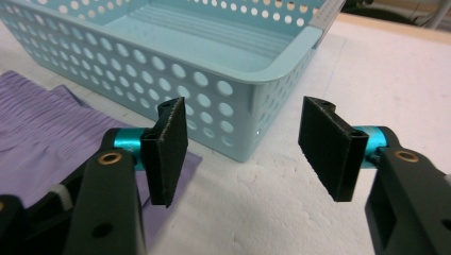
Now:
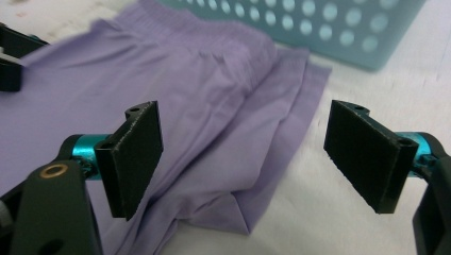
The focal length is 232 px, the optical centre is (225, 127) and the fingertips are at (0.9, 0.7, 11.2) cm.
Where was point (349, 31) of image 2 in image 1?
[208, 128]
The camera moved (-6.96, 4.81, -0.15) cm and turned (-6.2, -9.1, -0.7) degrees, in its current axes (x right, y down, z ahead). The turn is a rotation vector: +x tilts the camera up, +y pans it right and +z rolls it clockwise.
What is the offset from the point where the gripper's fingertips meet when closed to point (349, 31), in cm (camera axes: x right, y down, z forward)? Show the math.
Match in image 1: (208, 128)
Lens distortion: small
Without the rotation = (208, 128) rotated by (6.2, 9.1, 0.7) degrees = (245, 103)
Shift in x = 245 − 349 = -104 px
Pixels from centre = 245 − 225 = 20 px
Depth = (focal length × move right − pixels from centre × move ahead) / shift = (232 × (-6.96) − 20 × (-0.15)) / (-104) = (-1614.72 − (-3)) / (-104) = -1611.72 / (-104) = 15.5 cm
Right of the camera = (x − centre x) × depth / focal length = (349 − 225) × 15.5 / 232 = 8.3 cm
Down from the camera = (y − centre y) × depth / focal length = (31 − 127) × 15.5 / 232 = -6.4 cm
Offset = (right, down, depth) − fingertips = (8.3, -6.4, 15.5) − (0.9, 0.7, 11.2) = (7.4, -7.1, 4.3) cm
Between the fingers? no
